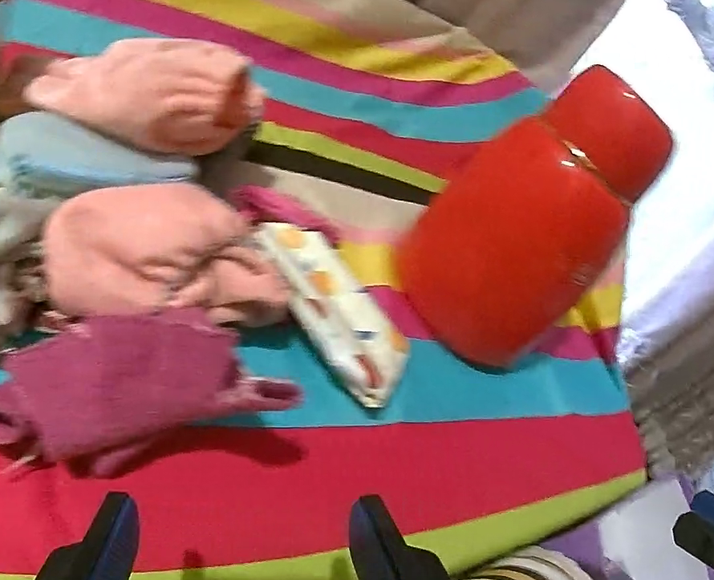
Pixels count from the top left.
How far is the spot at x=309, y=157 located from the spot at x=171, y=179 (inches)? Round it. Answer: 8 inches
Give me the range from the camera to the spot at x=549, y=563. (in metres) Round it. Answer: 0.25 metres
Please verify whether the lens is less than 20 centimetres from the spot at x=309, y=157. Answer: no
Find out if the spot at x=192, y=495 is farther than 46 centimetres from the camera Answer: no
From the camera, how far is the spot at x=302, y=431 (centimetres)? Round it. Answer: 24 centimetres
